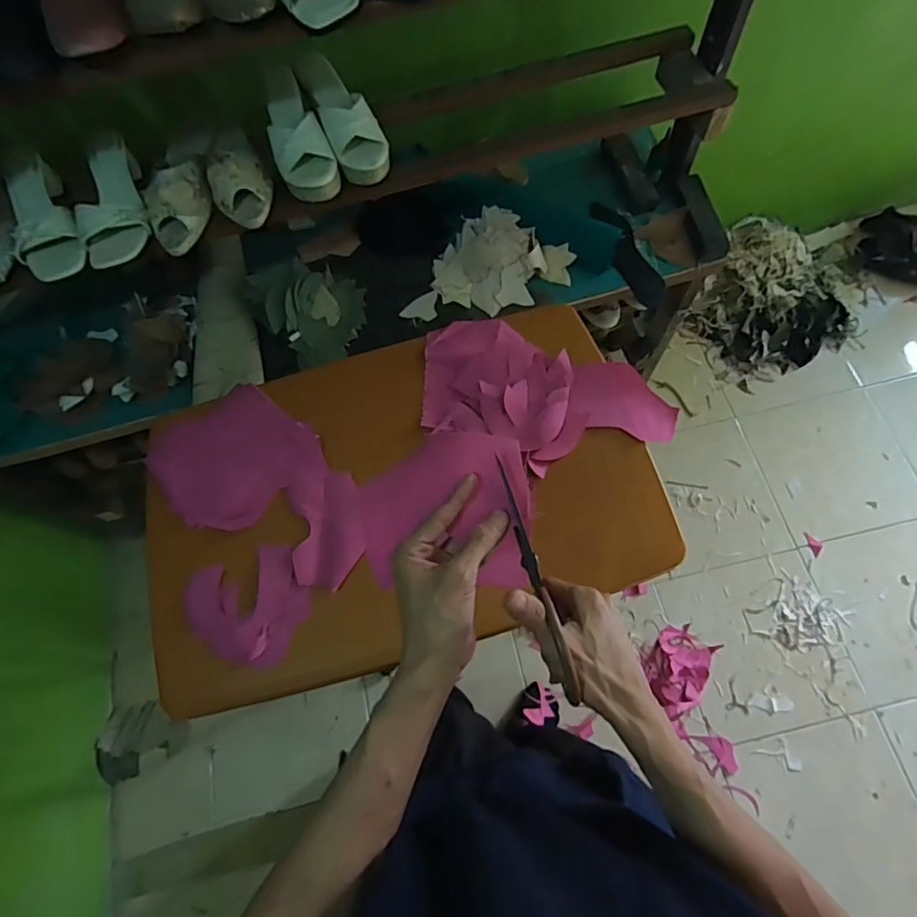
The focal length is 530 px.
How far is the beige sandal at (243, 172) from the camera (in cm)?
80.5
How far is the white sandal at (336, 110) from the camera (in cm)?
80.5
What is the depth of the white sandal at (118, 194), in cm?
79.4
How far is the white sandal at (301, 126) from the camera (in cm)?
79.9
